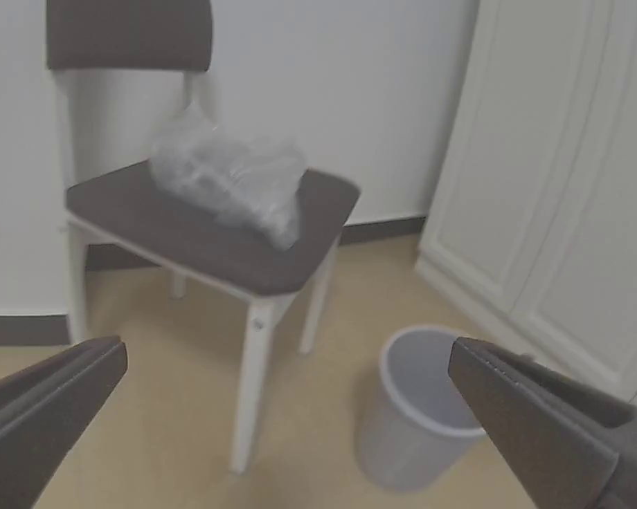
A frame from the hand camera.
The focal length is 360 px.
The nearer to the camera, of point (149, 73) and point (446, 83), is point (149, 73).
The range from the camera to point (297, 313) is 1.004 m.
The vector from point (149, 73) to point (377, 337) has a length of 0.898 m.
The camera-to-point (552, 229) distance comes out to 0.839 m.
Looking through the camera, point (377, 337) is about 0.985 m away.
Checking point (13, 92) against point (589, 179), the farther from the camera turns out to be point (589, 179).
